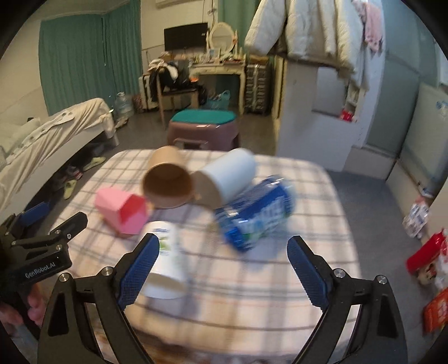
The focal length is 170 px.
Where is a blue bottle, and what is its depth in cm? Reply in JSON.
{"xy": [251, 216], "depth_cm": 19.3}
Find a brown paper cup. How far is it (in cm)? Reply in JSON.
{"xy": [167, 185], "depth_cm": 32.3}
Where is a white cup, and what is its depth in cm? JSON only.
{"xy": [167, 279], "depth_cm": 15.0}
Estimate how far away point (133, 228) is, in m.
0.237
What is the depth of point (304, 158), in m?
1.246
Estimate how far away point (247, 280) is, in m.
0.194
